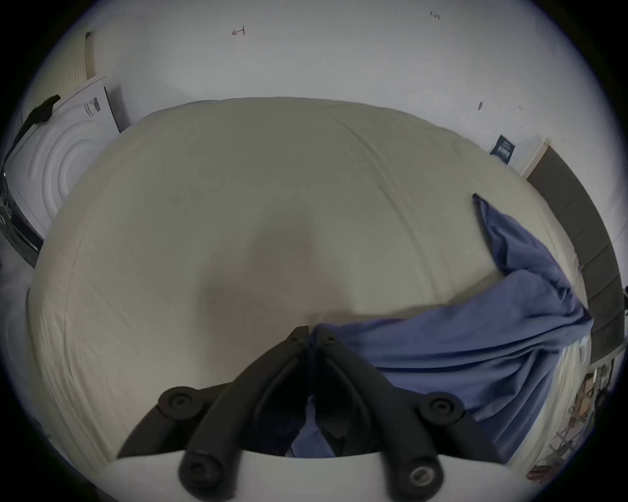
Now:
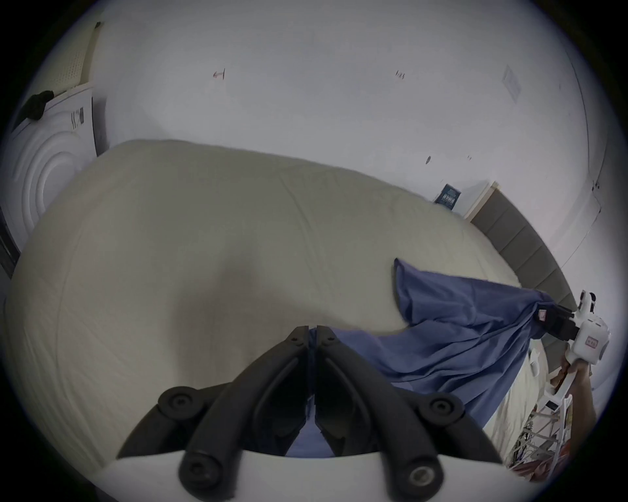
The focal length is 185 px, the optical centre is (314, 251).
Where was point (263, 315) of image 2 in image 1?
[335, 257]
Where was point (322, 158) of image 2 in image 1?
[367, 101]
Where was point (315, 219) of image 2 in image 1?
[381, 145]
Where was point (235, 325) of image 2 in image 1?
[289, 273]
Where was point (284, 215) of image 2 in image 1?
[342, 140]
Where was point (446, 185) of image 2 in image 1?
[501, 136]
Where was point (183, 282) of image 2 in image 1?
[205, 218]
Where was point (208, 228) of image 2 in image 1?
[243, 154]
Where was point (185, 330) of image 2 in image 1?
[204, 287]
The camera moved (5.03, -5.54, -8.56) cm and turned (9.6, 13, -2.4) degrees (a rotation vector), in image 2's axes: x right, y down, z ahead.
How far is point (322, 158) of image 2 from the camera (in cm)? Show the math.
Same point in image 1: (367, 101)
Lens distortion: too large to triangulate
Estimated depth ≈ 70.4 cm
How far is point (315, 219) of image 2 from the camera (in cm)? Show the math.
Same point in image 1: (381, 145)
Lens distortion: too large to triangulate
Estimated depth ≈ 39.5 cm
